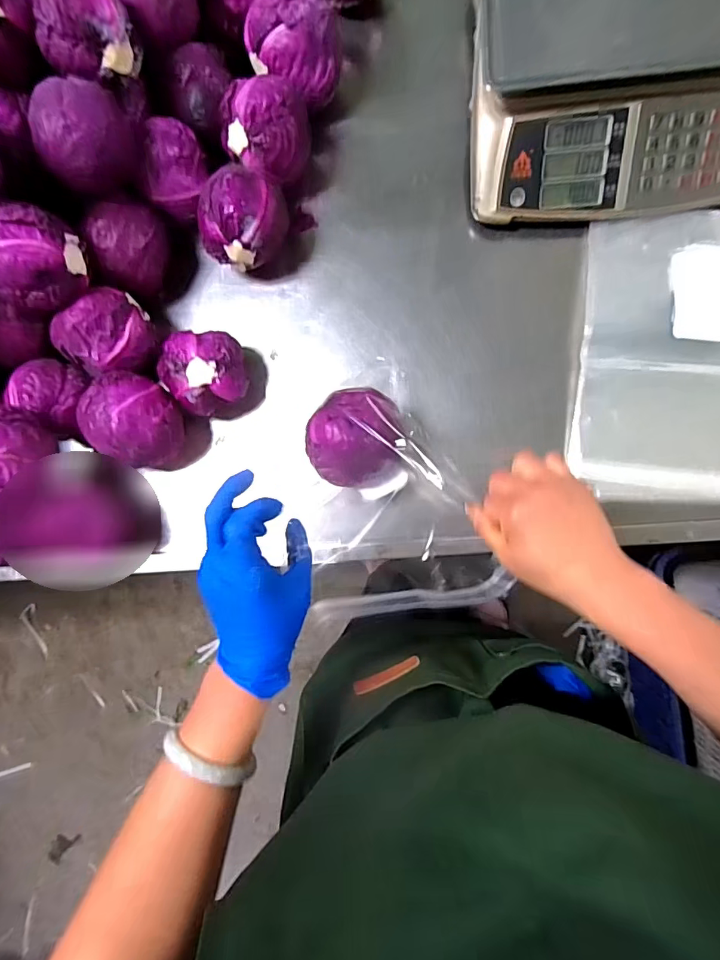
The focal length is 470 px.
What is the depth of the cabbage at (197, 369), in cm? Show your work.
Endpoints: (157, 373), (249, 373)
Physical size: about 11.5 cm
Size in the image = 249 - 157 = 92 px
Distance = focal length * physical size / size in the image = 470 * 11.5 / 92 = 58.8 cm
